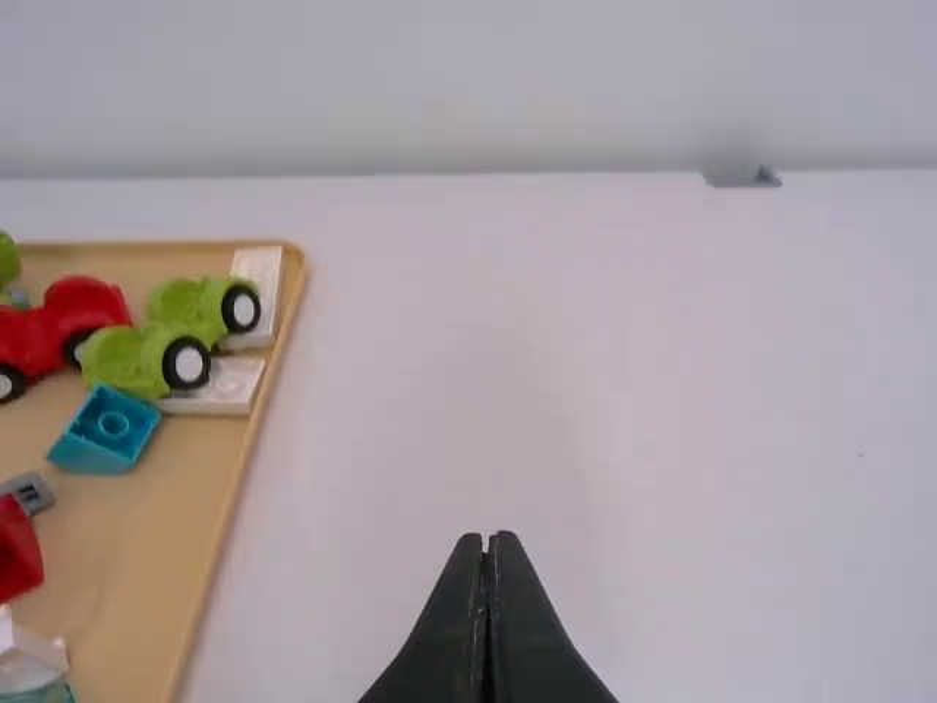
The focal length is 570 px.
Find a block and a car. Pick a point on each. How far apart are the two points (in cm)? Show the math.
Block: at (109, 432), depth ≈ 26.7 cm
Car: at (215, 306), depth ≈ 31.3 cm
Difference across the image ≈ 7.0 cm
Depth difference = 31.3 - 26.7 = 4.6 cm
Straight-line distance = √(difference across the image² + depth difference²) = √(7.0² + 4.6²) = 8.4 cm
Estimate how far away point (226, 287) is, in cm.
31.9
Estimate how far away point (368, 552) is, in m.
0.250
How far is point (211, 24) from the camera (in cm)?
45.3
